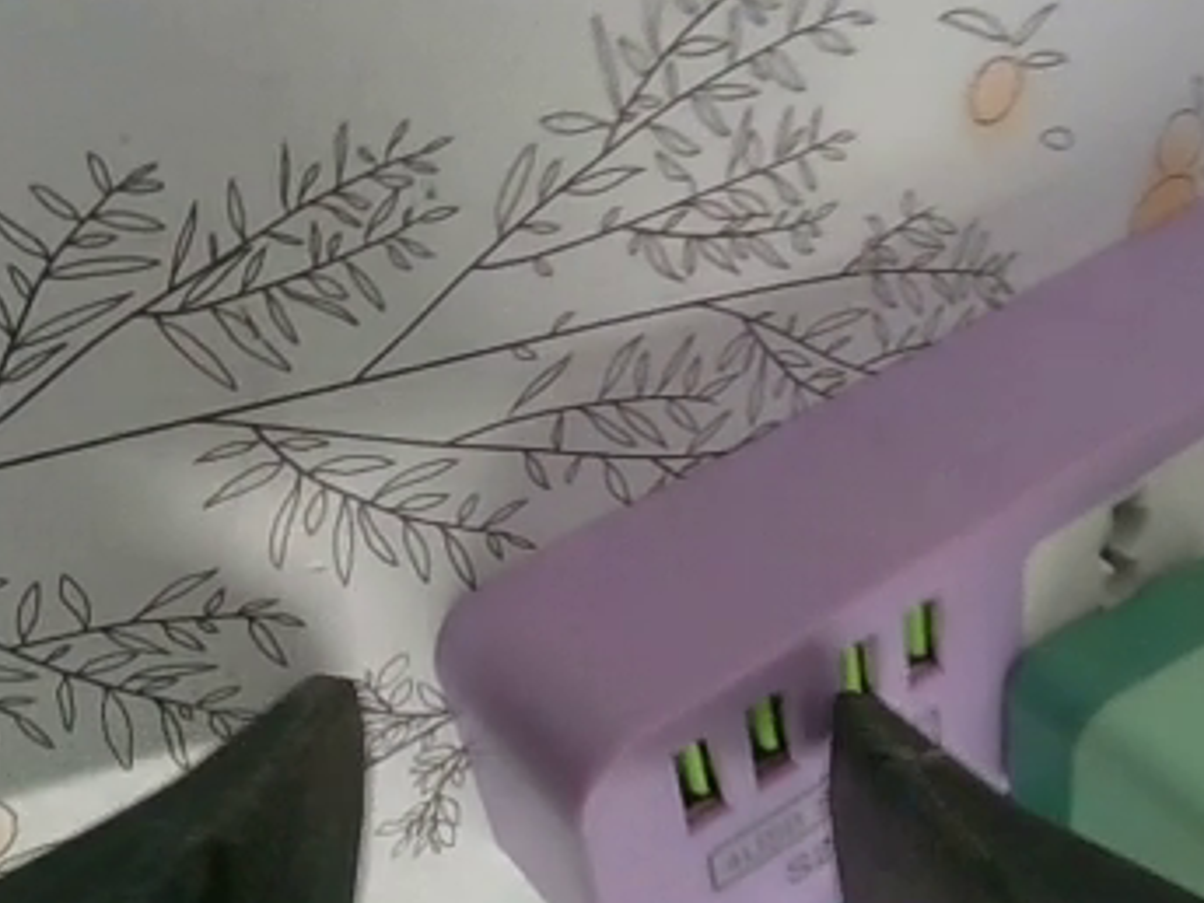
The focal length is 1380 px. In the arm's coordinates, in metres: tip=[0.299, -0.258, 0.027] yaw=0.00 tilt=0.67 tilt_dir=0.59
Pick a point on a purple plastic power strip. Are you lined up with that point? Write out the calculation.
Purple plastic power strip: at (638, 638)
Going straight down, the gripper lands at: (593, 711)
Gap right in the picture ≈ 0.004 m
Gap up in the picture ≈ 0.009 m
Picture right, in the arm's axes = (cos(yaw), sin(yaw)) = (cos(0.00), sin(0.00)) = (1.000, 0.000)
Picture up, in the arm's axes = (-sin(yaw), cos(yaw)) = (0.000, 1.000)
Move = gap right × picture right + gap up × picture up = 0.004 × (1.000, 0.000) + 0.009 × (0.000, 1.000) = (0.004, 0.009) m
New position = tip + move = (0.299, -0.258) + (0.004, 0.009) = (0.303, -0.249) m
Distance to move = √(0.004² + 0.009²) = 0.010 m
Lined up (within 0.02 m)? 0.010 < 0.02, so yes
